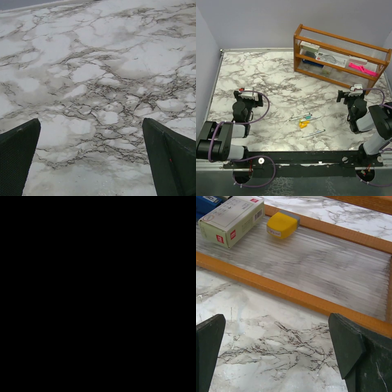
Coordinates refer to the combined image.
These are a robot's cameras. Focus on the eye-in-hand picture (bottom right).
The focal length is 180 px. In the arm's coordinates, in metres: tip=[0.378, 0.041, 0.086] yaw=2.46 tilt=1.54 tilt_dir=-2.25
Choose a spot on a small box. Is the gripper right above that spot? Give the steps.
Small box: pixel (230, 218)
Where the gripper would land: (274, 350)
Gap right in the picture ≈ -0.074 m
Gap up in the picture ≈ 0.183 m
Picture right, in the arm's axes = (cos(yaw), sin(yaw)) = (cos(2.46), sin(2.46)) = (-0.777, 0.630)
Picture up, in the arm's axes = (-sin(yaw), cos(yaw)) = (-0.630, -0.777)
Move = gap right × picture right + gap up × picture up = -0.074 × (-0.777, 0.630) + 0.183 × (-0.630, -0.777) = (-0.058, -0.189) m
Goal = tip + move = (0.378, 0.041) + (-0.058, -0.189) = (0.320, -0.148) m
Length of the move = √((-0.058)² + (-0.189)²) = 0.198 m
Lined up (within 0.02 m)? 0.198 ≥ 0.02, so no
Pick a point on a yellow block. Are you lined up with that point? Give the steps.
Yellow block: pixel (282, 224)
Where the gripper would land: (274, 350)
Gap right in the picture ≈ 0.006 m
Gap up in the picture ≈ 0.198 m
Picture right, in the arm's axes = (cos(yaw), sin(yaw)) = (cos(2.46), sin(2.46)) = (-0.777, 0.630)
Picture up, in the arm's axes = (-sin(yaw), cos(yaw)) = (-0.630, -0.777)
Move = gap right × picture right + gap up × picture up = 0.006 × (-0.777, 0.630) + 0.198 × (-0.630, -0.777) = (-0.129, -0.150) m
Goal = tip + move = (0.378, 0.041) + (-0.129, -0.150) = (0.249, -0.109) m
Length of the move = √((-0.129)² + (-0.150)²) = 0.198 m
Lined up (within 0.02 m)? 0.198 ≥ 0.02, so no
